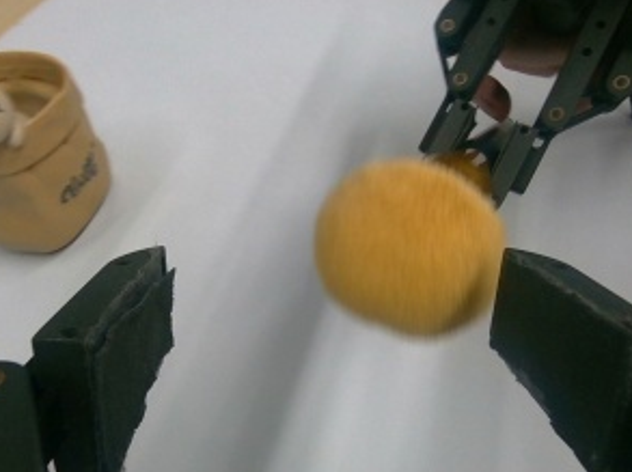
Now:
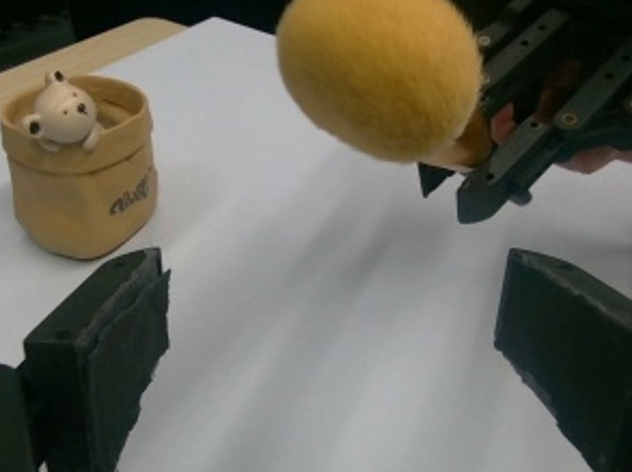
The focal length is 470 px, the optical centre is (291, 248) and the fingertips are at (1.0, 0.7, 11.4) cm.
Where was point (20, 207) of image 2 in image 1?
out of view
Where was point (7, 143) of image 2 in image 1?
out of view
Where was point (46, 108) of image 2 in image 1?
out of view
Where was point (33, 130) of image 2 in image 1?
out of view
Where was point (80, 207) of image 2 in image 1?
[28, 205]
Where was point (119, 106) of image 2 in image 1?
[41, 80]
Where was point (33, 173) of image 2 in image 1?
out of view
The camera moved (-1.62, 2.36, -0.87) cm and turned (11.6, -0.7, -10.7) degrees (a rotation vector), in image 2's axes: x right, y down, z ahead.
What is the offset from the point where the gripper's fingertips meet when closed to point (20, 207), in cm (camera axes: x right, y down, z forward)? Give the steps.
Same point in image 1: out of view, so can't triangulate
Depth ~ 25.9 cm
Right of the camera ~ -15.1 cm
Down from the camera ~ -2.2 cm
Offset = (right, down, depth) - fingertips = (-15.1, -2.2, 25.9) - (1.0, 0.7, 11.4) = (-16.1, -2.9, 14.5) cm
If I closed now, would that point be between the fingertips? no
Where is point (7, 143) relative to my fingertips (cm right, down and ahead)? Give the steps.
Same point in image 1: out of view, so can't triangulate
Depth ~ 23.5 cm
Right of the camera = (x - centre x) * depth / focal length = (7 - 291) * 23.5 / 470 = -14.2 cm
Down from the camera = (y - centre y) * depth / focal length = (143 - 248) * 23.5 / 470 = -5.2 cm
Offset = (right, down, depth) - fingertips = (-14.2, -5.2, 23.5) - (1.0, 0.7, 11.4) = (-15.2, -5.9, 12.1) cm
If I closed now, would that point be between the fingertips? no
